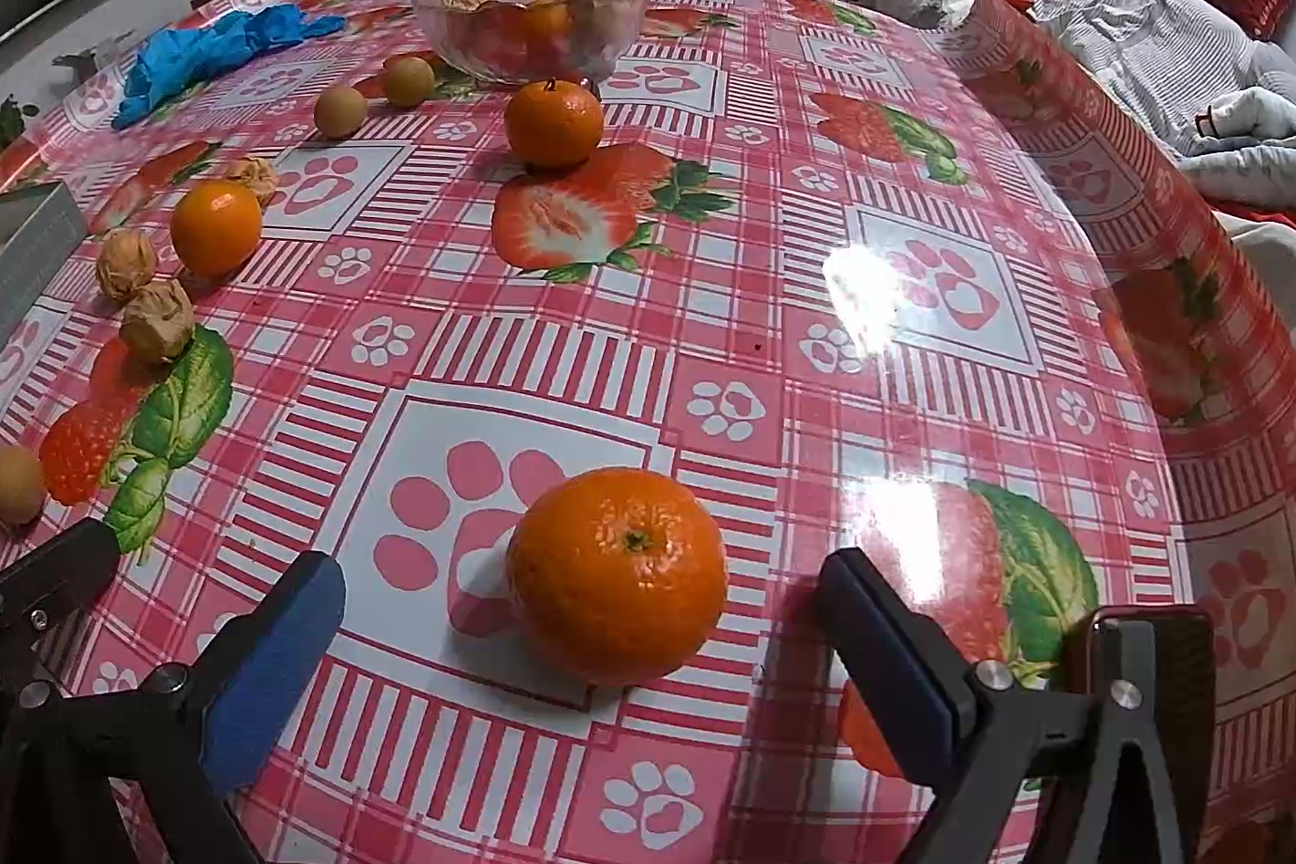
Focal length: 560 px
In standard image coordinates, where y grows downward, which of the orange seen at (615, 563) or the walnut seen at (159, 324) has the smaller y value? the walnut
Someone told to hand over the left one of the walnut and the orange seen at (615, 563), as seen in this photo, gives the walnut. Was that wrong? no
To tow the walnut over to the orange seen at (615, 563), which way should the robot drag it, right or left? right
Dragging both straight at the camera, does the orange seen at (615, 563) reach it after the walnut? no
